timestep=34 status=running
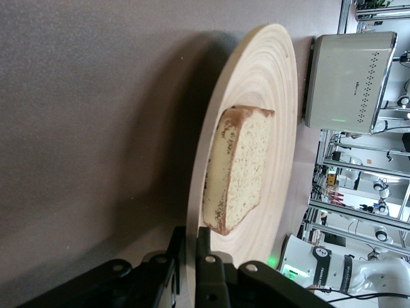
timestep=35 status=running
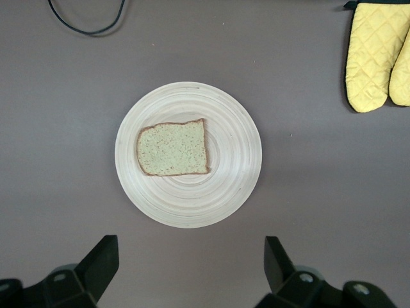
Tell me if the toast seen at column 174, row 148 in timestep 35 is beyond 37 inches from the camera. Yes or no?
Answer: No.
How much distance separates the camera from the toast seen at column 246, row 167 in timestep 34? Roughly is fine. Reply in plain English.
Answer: Approximately 8 inches.
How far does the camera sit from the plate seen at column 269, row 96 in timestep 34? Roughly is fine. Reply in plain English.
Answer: Looks like 11 inches.
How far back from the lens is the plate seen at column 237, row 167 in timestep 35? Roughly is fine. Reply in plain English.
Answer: It's 21 inches away.
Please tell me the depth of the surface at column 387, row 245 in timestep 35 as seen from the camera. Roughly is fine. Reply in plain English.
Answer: The surface at column 387, row 245 in timestep 35 sits about 23 inches away.
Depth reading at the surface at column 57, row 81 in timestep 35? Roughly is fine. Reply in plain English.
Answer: 20 inches, roughly.
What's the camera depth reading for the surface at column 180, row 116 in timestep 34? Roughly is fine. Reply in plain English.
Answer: It's roughly 7 inches from the lens.
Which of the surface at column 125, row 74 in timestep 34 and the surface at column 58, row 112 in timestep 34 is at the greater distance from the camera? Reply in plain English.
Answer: The surface at column 125, row 74 in timestep 34 is more distant.
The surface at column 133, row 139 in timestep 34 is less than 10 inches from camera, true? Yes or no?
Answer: Yes.
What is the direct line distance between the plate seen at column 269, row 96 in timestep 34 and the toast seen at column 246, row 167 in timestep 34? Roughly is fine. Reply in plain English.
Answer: About 5 inches apart.
